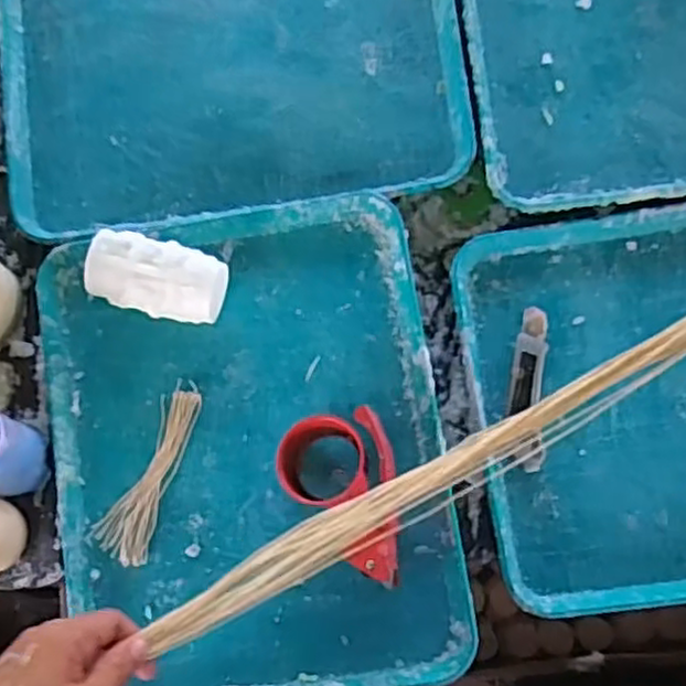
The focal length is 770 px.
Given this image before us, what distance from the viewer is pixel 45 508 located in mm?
671

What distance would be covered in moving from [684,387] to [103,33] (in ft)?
2.14

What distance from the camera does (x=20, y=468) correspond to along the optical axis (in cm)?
63.3

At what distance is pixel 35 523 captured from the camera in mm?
670

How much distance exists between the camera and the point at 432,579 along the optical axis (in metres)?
0.65

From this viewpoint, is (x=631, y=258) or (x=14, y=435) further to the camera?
(x=631, y=258)

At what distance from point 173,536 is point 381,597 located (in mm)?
191

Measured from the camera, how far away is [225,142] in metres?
0.77

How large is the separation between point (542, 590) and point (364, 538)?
0.759 feet

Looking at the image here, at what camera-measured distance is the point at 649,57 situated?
78.8 centimetres

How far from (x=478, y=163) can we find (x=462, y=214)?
4.6 cm

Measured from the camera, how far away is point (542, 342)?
70.6 cm

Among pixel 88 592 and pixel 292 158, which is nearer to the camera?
pixel 88 592

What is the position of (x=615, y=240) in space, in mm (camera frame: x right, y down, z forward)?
(246, -89, 743)

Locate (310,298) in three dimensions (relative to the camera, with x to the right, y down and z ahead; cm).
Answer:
(-3.1, -3.9, 72.7)

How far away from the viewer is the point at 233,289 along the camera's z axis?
732 mm

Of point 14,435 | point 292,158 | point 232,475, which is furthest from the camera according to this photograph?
point 292,158

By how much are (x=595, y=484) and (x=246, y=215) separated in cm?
39.3

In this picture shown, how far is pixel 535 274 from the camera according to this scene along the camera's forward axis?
737mm

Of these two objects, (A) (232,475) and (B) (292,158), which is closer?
(A) (232,475)

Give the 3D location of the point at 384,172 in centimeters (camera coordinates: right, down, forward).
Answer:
(3.7, -15.7, 76.3)

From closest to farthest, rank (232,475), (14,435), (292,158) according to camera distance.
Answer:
(14,435) → (232,475) → (292,158)

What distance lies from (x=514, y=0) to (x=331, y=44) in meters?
0.18
